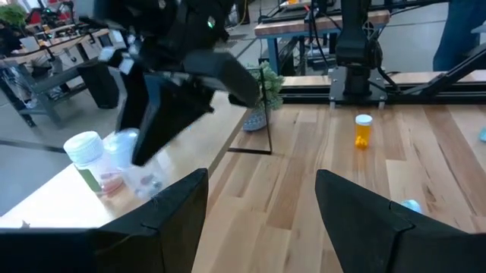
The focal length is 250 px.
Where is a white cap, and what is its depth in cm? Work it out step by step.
Position in the image: (83, 146)
Edge pixels: (78, 134), (91, 162)
Span in the image = sqrt((91 - 78)^2 + (162 - 134)^2) = 31 px
Physical span: about 3.1 cm
Distance from the camera = focal length * physical span / span in the image = 250 * 3.1 / 31 = 25.0 cm
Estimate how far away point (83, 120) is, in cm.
290.0
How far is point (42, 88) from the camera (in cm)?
282.0
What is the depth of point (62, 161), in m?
2.247
